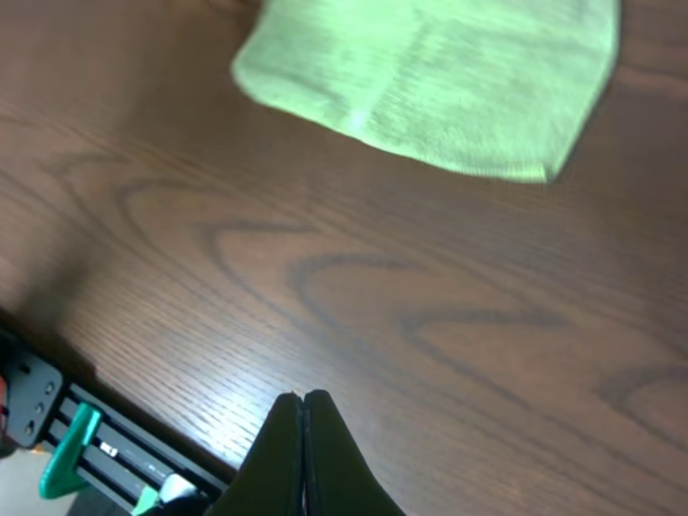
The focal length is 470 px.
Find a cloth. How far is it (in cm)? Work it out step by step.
Pixel: (459, 80)
Edges: (244, 91), (601, 91)
Span in the image = 601 − 244 = 357 px
Real span ≈ 30.0 cm
Distance = focal length × real span / span in the image = 470 × 30.0 / 357 = 39.5 cm
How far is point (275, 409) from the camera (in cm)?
8.2
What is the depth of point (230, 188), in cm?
42.8
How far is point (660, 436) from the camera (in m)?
0.290
